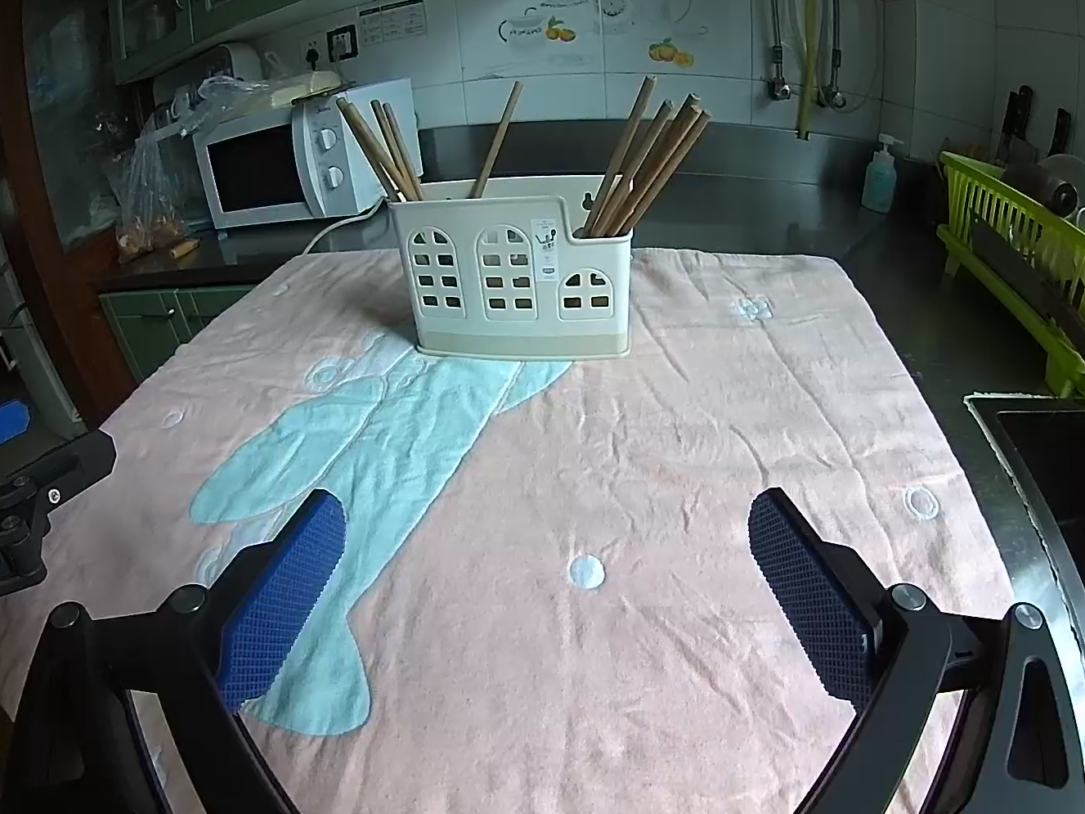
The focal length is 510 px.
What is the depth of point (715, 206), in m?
0.839
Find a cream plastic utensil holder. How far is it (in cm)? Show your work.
Position in the image: (501, 278)
Edges: (405, 272), (629, 265)
Apparent size = sqrt((629 - 405)^2 + (272 - 265)^2) = 224 px
Physical size: about 18.7 cm
Depth = focal length * physical size / apparent size = 510 * 18.7 / 224 = 42.6 cm
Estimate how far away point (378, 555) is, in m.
0.274
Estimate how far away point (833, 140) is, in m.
0.933
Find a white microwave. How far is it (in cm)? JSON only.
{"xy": [283, 164], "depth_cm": 85.2}
